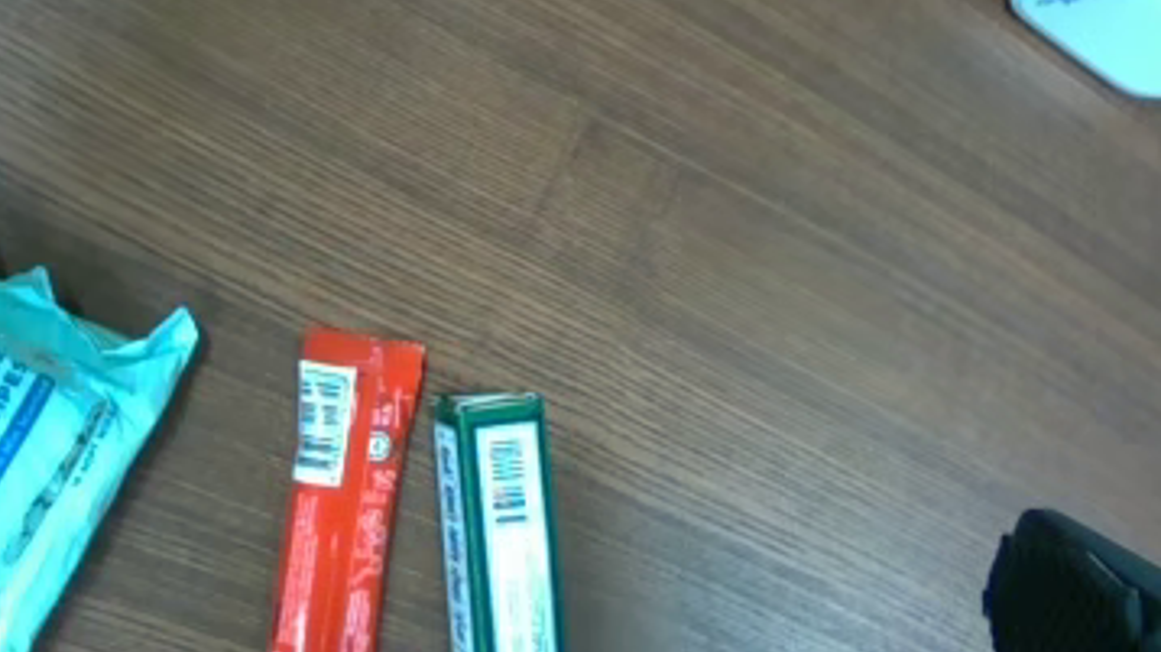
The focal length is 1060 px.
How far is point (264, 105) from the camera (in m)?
0.303
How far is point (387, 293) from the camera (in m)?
0.310
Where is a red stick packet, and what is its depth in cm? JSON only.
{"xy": [361, 374], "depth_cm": 29.6}
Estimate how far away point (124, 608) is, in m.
0.277
